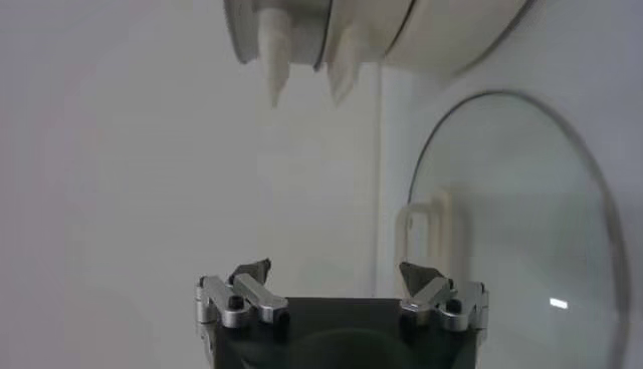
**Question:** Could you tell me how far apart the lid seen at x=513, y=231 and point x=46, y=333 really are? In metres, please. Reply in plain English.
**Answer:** About 0.701 meters apart.

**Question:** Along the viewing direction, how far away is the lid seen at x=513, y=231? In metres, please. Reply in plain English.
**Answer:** The depth is 0.248 meters.

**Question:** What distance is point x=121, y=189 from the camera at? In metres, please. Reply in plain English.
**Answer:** I'd say 0.558 meters.

